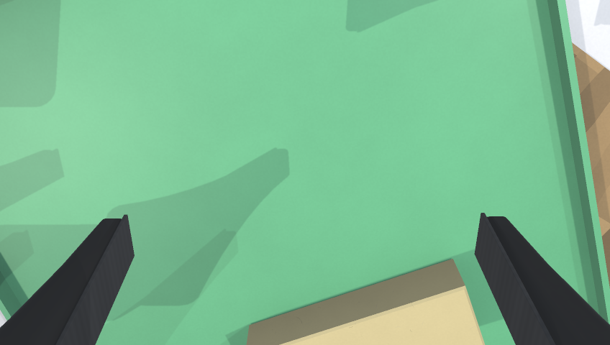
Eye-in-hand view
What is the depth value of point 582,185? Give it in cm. Approximately 20.7 centimetres.
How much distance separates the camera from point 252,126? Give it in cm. It's 20.3 centimetres away.
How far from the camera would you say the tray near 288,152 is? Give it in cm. 20.7 centimetres, roughly.
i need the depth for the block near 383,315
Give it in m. I'd say 0.209 metres.
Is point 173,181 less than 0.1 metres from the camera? No
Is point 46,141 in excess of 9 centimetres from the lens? Yes
